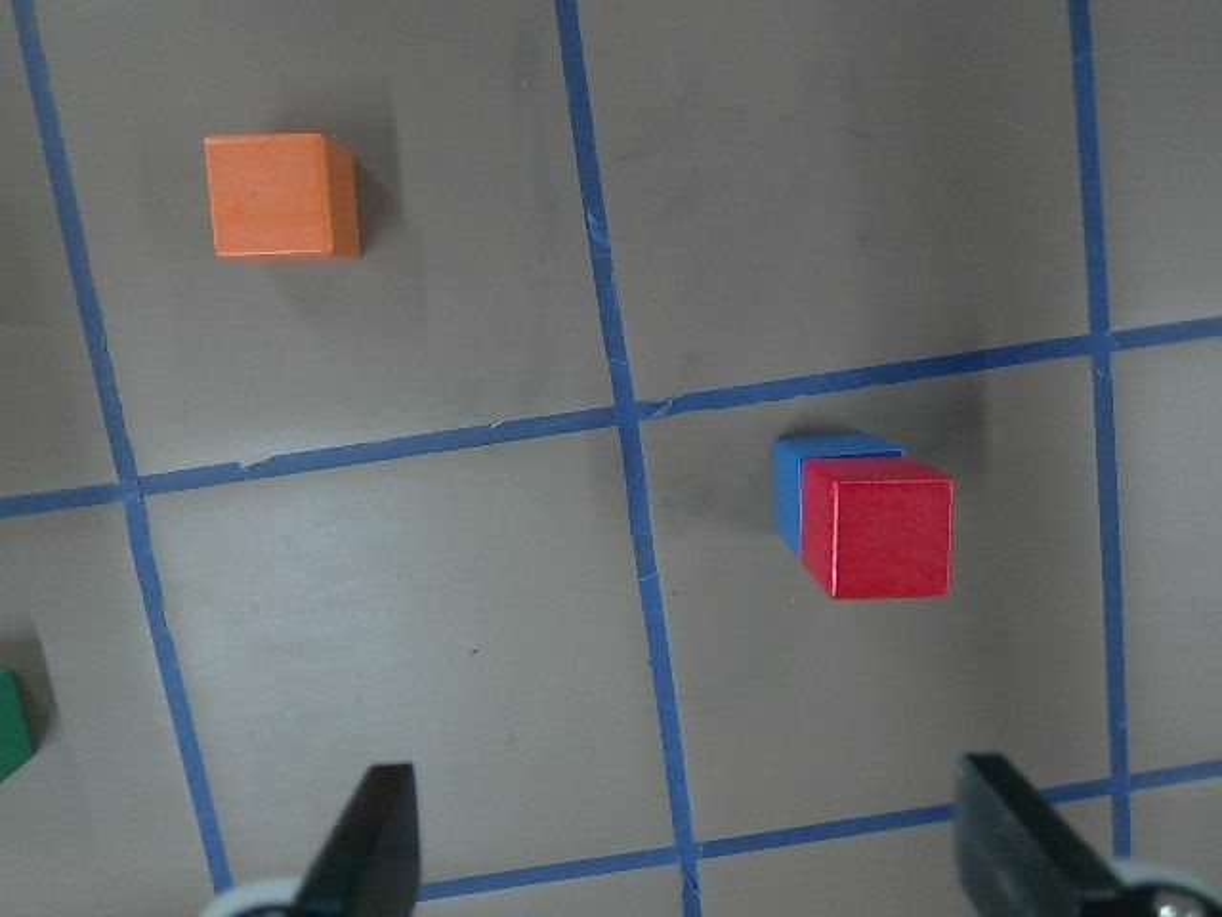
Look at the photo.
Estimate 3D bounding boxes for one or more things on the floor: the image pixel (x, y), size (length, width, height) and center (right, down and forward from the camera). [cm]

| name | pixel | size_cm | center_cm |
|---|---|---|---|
| orange cube | [273, 197] | [5.3, 5.0, 4.9] | [-14.0, -11.1, 39.1] |

